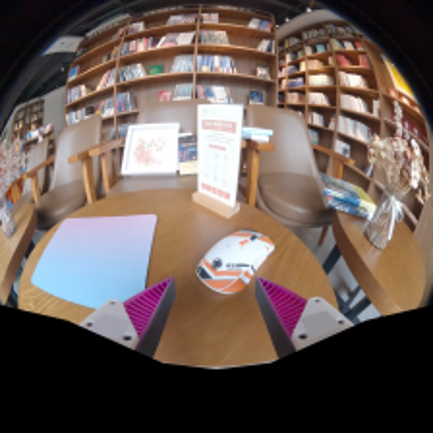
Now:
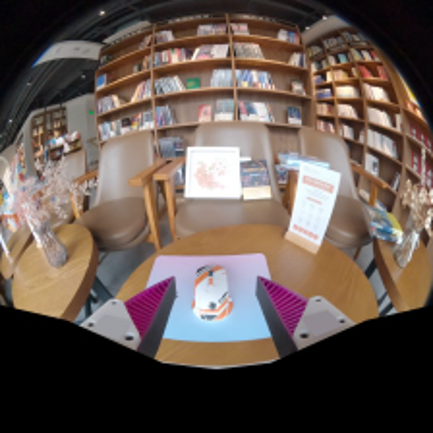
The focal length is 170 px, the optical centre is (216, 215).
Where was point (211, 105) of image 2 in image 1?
[171, 90]
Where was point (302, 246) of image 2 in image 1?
[212, 209]
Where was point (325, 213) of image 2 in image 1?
[232, 161]
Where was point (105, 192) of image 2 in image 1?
[59, 176]
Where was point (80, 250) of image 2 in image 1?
[23, 222]
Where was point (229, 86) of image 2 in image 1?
[189, 70]
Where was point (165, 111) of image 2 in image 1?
[125, 97]
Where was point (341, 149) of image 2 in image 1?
[299, 126]
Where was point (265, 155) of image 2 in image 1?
hidden
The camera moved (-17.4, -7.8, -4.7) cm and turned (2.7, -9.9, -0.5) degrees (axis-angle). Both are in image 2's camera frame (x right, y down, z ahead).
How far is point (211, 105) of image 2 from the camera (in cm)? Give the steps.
In image 1: (171, 90)
Lens distortion: too large to triangulate
Depth ≈ 167.2 cm
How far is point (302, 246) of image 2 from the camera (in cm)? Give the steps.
In image 1: (212, 209)
Lens distortion: too large to triangulate
Depth ≈ 40.2 cm
